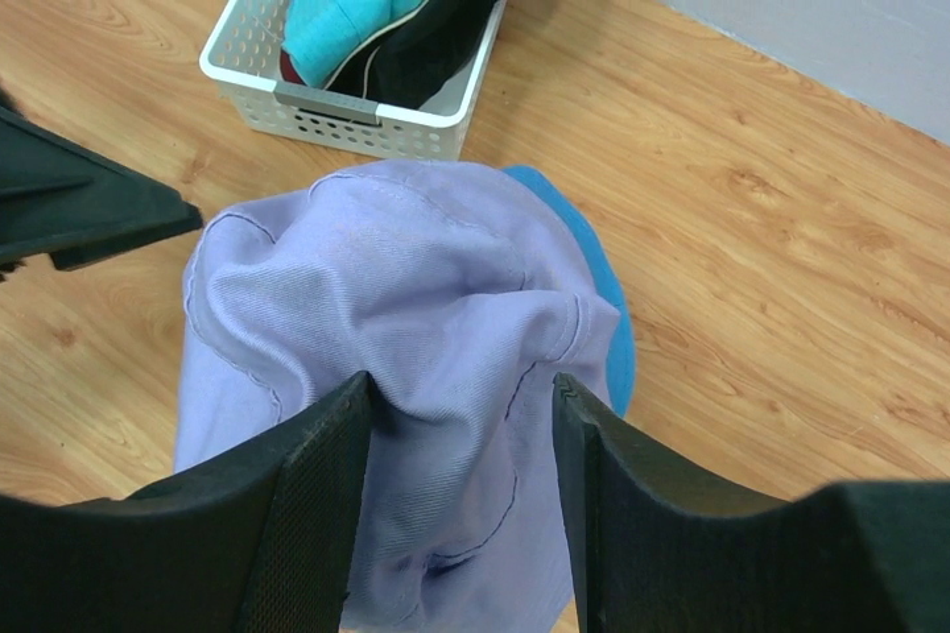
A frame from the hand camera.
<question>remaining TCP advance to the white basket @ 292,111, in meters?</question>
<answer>0.339 meters</answer>
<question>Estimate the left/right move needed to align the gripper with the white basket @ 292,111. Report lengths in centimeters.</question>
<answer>left by 15.3 centimeters</answer>
